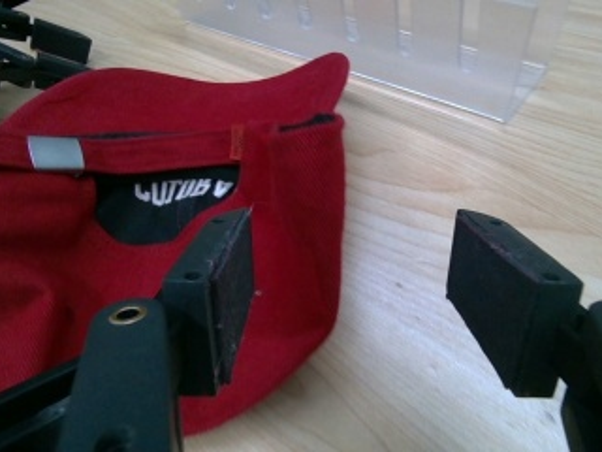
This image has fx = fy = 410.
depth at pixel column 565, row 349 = 0.07 m.
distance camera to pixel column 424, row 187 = 0.21 m.
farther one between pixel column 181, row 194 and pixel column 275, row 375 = Pixel column 181, row 194.
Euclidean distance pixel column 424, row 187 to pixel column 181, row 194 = 0.13 m.
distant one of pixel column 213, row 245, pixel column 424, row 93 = Pixel column 424, row 93.
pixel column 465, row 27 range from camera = 0.21 m.
